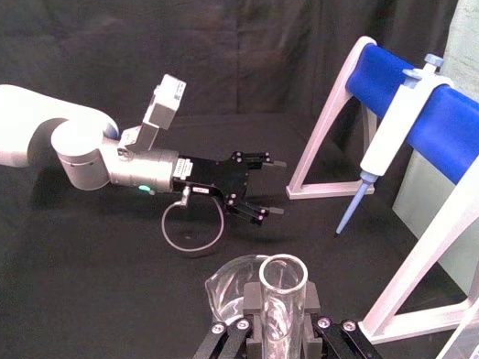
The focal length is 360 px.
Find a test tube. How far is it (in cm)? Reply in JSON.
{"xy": [282, 272], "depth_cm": 14.5}
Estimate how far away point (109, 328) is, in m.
0.412
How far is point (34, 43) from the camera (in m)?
0.737
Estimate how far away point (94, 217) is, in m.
0.559
